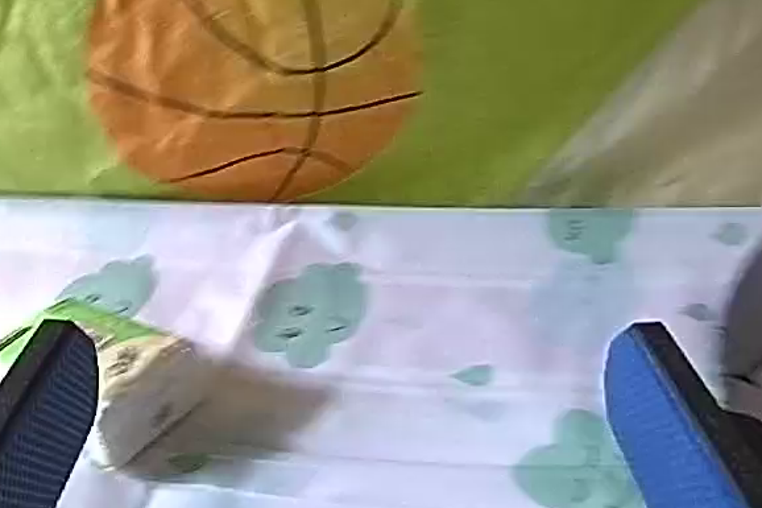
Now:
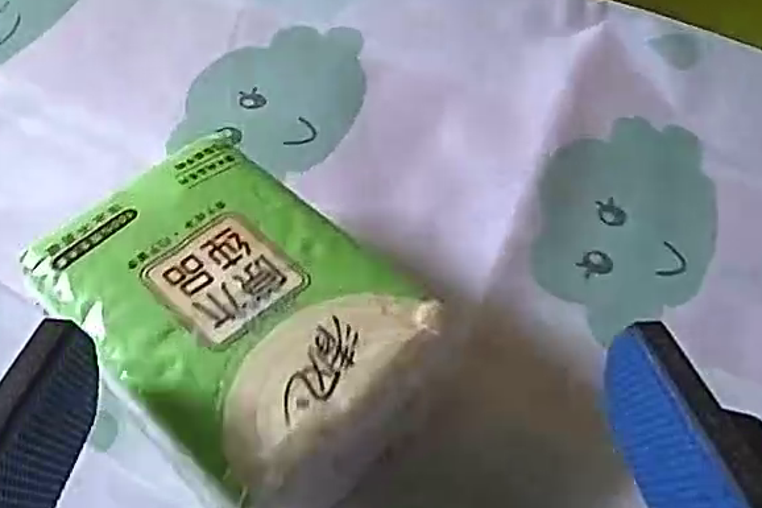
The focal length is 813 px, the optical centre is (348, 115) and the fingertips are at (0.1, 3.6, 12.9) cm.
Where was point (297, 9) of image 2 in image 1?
[114, 251]
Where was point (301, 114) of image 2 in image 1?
[120, 299]
